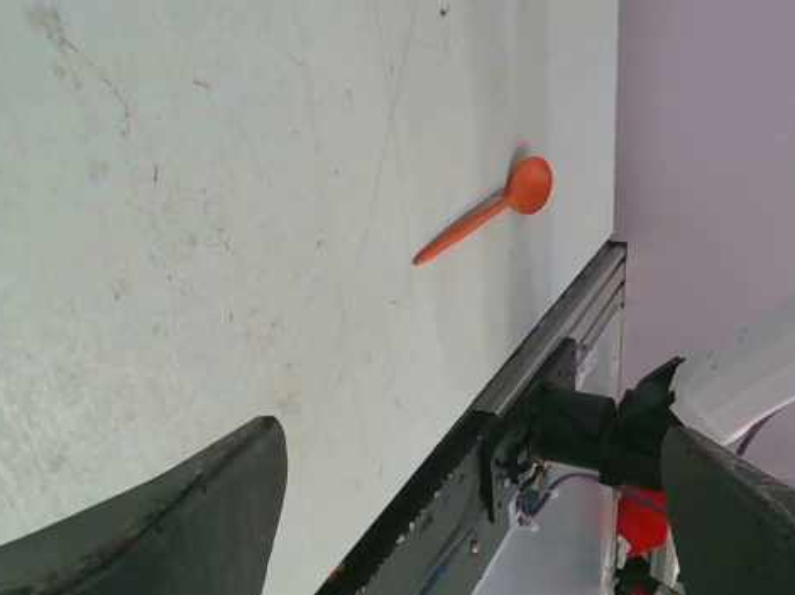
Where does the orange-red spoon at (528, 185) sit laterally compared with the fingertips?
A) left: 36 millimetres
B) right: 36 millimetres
B
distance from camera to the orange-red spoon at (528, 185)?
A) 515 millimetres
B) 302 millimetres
A
